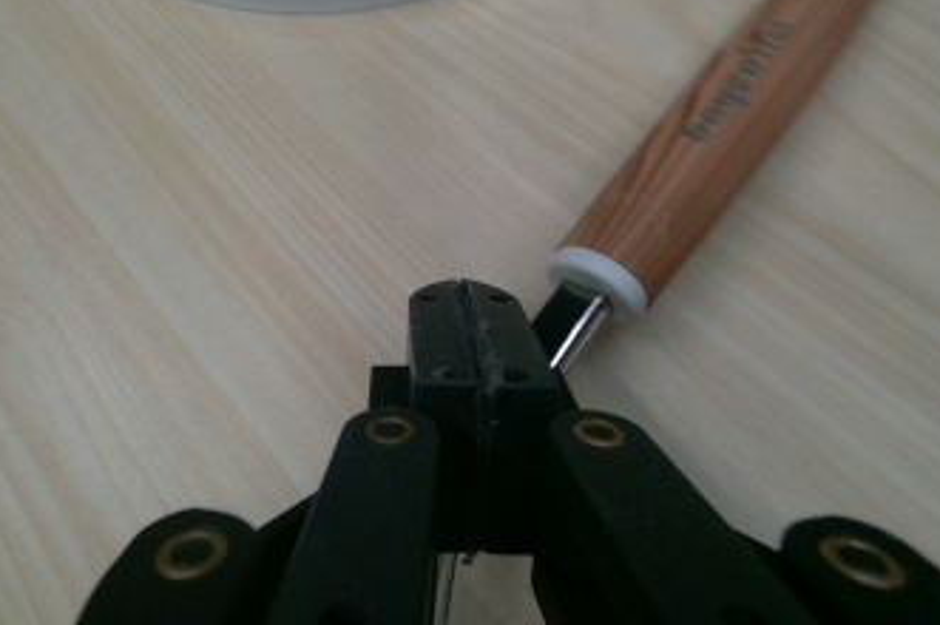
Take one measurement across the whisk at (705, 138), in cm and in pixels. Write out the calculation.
Actual span: about 2.1 cm
Endpoints: (668, 110), (751, 174)
Apparent span = sqrt((751 - 668)^2 + (174 - 110)^2) = 105 px
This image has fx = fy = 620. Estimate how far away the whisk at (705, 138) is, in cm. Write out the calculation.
Distance = focal length * actual span / apparent span = 620 * 2.1 / 105 = 12.4 cm
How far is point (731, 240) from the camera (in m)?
0.134
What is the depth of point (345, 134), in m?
0.153
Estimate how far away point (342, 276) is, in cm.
14.0
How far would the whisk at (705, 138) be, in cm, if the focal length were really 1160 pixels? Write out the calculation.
Distance = focal length * actual span / apparent span = 1160 * 2.1 / 105 = 23.2 cm
